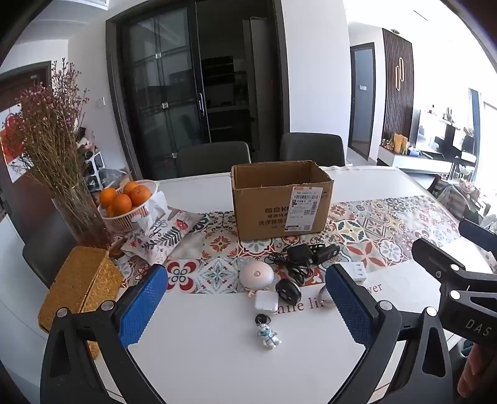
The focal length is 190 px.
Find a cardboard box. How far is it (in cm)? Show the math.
Position in the image: (266, 211)
Opposite edges: (233, 203), (331, 193)
Apparent size = √((331 − 233)² + (203 − 193)²) = 99 px
True size ≈ 23.4 cm
Depth = focal length × true size / apparent size = 190 × 23.4 / 99 = 44.9 cm
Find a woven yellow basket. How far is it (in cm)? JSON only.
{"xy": [88, 279], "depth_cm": 29.2}
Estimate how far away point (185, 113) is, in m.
1.508
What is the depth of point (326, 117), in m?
1.458
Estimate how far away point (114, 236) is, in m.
0.545
